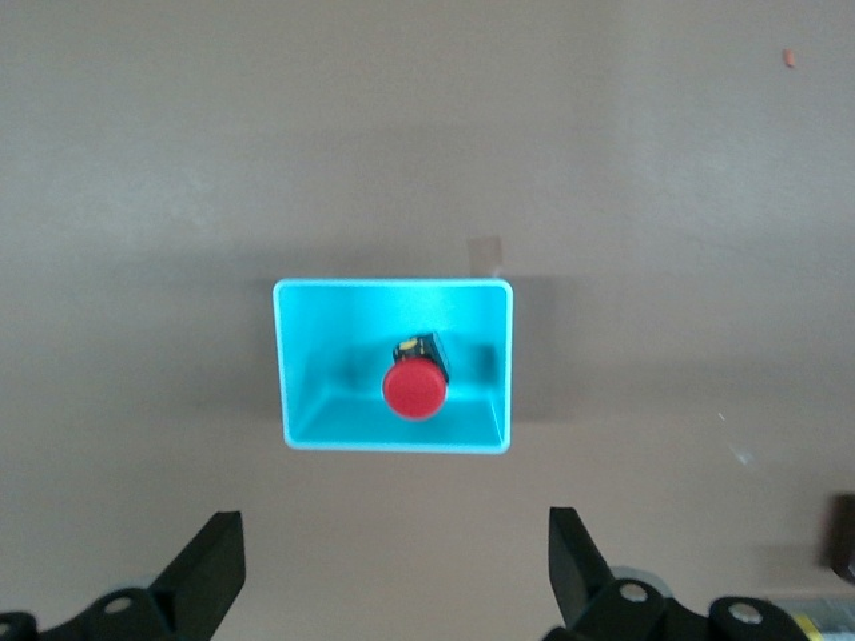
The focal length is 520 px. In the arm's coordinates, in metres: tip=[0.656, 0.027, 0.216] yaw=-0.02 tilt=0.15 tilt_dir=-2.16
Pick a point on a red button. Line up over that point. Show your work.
Red button: pixel (414, 383)
Where the gripper would land: (434, 378)
Error right in the picture ≈ -0.012 m
Error up in the picture ≈ -0.003 m
Picture right, in the arm's axes = (cos(yaw), sin(yaw)) = (cos(-0.02), sin(-0.02)) = (1.000, -0.020)
Picture up, in the arm's axes = (-sin(yaw), cos(yaw)) = (0.020, 1.000)
Move = error right × picture right + error up × picture up = -0.012 × (1.000, -0.020) + (-0.003) × (0.020, 1.000) = (-0.012, -0.003) m
New position = tip + move = (0.656, 0.027) + (-0.012, -0.003) = (0.644, 0.024) m
Length of the move = √((-0.012)² + (-0.003)²) = 0.012 m
Lined up before the move (within 0.02 m)? 0.012 < 0.02, so yes
